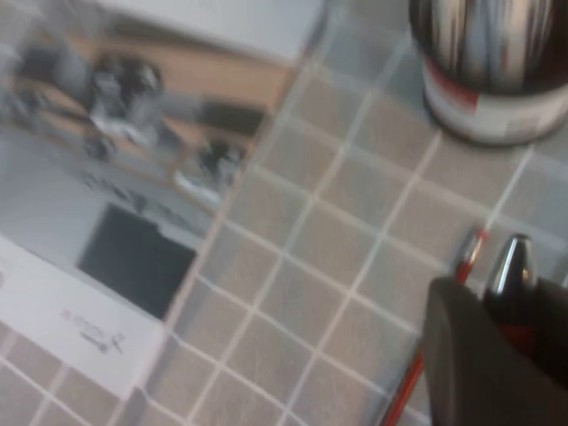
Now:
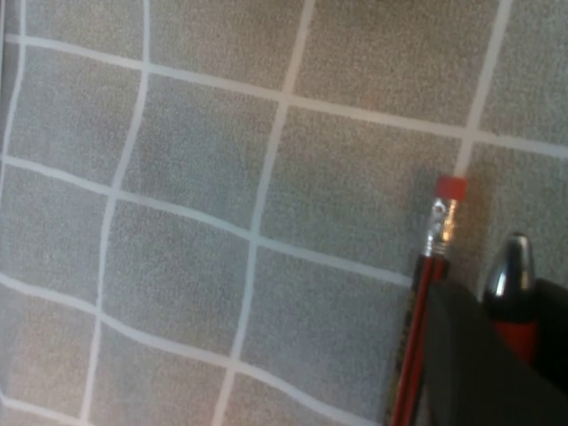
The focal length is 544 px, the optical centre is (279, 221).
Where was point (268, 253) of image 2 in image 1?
[386, 245]
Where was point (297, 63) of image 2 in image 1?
[424, 163]
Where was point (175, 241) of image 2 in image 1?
[338, 227]
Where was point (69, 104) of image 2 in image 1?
[299, 148]
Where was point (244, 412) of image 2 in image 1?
[353, 317]
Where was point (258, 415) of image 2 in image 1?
[360, 319]
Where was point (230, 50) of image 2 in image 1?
[393, 148]
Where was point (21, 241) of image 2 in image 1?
[248, 207]
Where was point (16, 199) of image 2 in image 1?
[253, 186]
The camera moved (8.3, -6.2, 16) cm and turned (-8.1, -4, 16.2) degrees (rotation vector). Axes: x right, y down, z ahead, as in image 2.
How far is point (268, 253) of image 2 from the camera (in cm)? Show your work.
Same point in image 1: (386, 245)
Lens distortion: small
With the camera's turn undone = (386, 245) rotated by (8.1, 4, -16.2) degrees = (418, 132)
Disparity in x = 418 - 268 = 150 px
Pixels from centre = 418 - 279 = 139 px
Depth = (focal length * move right - pixels from centre * move ahead) / disparity = (544 * 8.3 - 139 * 16) / 150 = (4515.2 - 2224) / 150 = 2291.2 / 150 = 15.3 cm
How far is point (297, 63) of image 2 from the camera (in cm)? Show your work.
Same point in image 1: (424, 163)
Lens distortion: small
With the camera's turn undone = (424, 163) rotated by (8.1, 4, -16.2) degrees = (436, 36)
Disparity in x = 436 - 297 = 139 px
Pixels from centre = 436 - 279 = 157 px
Depth = (focal length * move right - pixels from centre * move ahead) / disparity = (544 * 8.3 - 157 * 16) / 139 = (4515.2 - 2512) / 139 = 2003.2 / 139 = 14.4 cm
